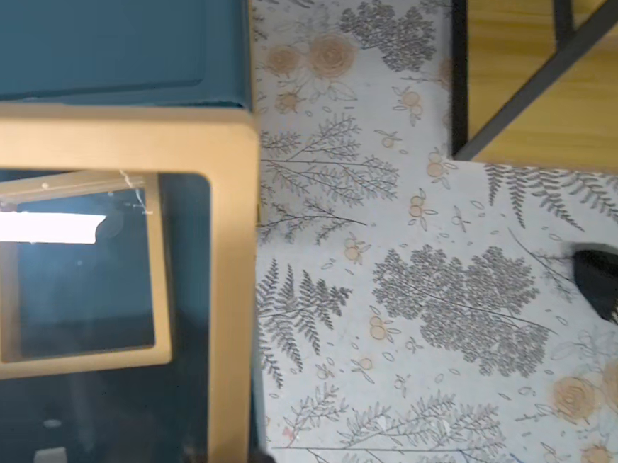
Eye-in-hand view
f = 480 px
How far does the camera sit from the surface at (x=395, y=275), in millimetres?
Approx. 395 mm
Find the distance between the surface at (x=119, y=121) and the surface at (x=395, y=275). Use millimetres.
Approx. 341 mm
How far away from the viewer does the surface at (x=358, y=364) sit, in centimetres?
Approx. 38 cm
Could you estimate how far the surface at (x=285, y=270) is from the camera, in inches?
Approx. 15 in
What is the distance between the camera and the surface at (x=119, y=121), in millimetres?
Approx. 70 mm
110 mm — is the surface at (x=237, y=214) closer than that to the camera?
Yes
